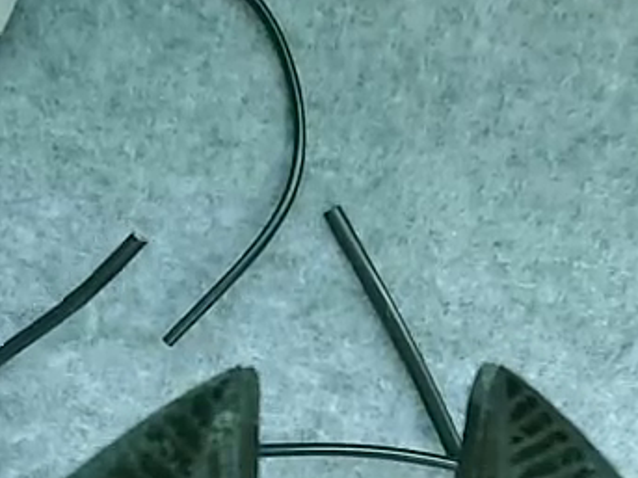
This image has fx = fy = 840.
* **camera-to-pixel <354, 77> distance:** 23.0 cm.
* **pixel <177, 142> camera depth:** 23.0 cm.
* **est. distance pixel <38, 95> to pixel <354, 77>:** 8.6 cm.
